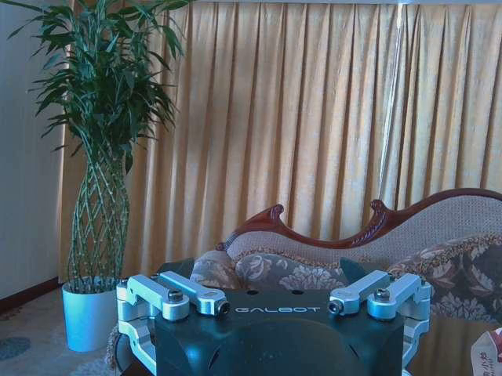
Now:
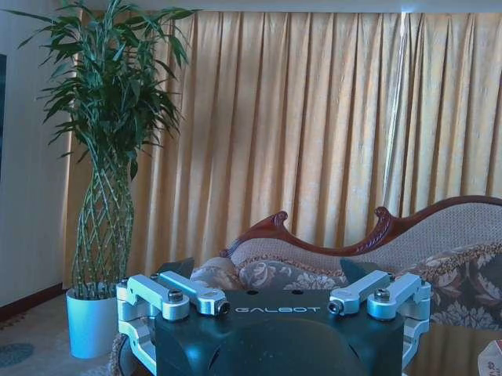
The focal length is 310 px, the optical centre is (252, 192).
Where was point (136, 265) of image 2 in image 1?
[132, 259]
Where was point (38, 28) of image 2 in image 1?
[29, 18]
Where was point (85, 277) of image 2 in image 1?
[80, 271]
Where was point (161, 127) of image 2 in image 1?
[156, 120]
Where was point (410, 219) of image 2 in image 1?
[405, 212]
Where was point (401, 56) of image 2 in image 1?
[398, 49]
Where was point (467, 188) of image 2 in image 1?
[462, 181]
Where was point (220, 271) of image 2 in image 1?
[216, 264]
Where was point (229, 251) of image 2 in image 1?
[225, 245]
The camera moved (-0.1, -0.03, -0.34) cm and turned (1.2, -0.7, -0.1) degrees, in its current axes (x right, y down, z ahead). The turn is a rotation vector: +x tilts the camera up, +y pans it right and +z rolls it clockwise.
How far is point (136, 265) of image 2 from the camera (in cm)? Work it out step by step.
In image 1: (132, 259)
Lens distortion: small
With the camera's turn undone = (132, 259) rotated by (-1.2, 0.7, 0.1) degrees = (136, 265)
Shift in x = 136 - 136 = 0 px, too small to triangulate
Depth: about 248.7 cm
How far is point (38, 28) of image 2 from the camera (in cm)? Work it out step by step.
In image 1: (29, 18)
Lens distortion: small
With the camera's turn undone = (29, 18) rotated by (-1.2, 0.7, 0.1) degrees = (37, 28)
Shift in x = 37 - 38 = -1 px, too small to triangulate
Depth: about 208.7 cm
